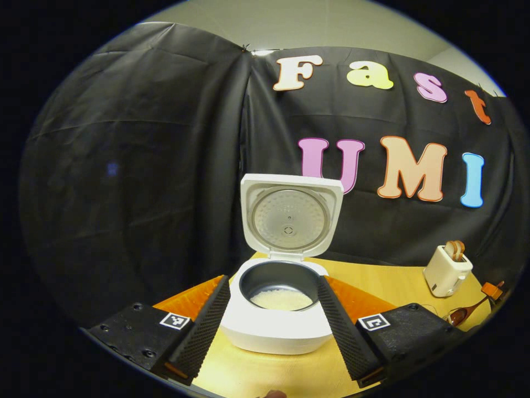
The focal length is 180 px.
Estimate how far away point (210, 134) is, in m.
0.665
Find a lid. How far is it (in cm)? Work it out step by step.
Position in the image: (290, 202)
Endpoints: (242, 214), (337, 219)
Size in the image = √((337 - 242)² + (219 - 214)²) = 95 px
Real size ≈ 22.0 cm
Distance = focal length · real size / size in the image = 180 · 22.0 / 95 = 41.7 cm
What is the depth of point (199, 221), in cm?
71.2
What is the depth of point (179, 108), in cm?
48.4
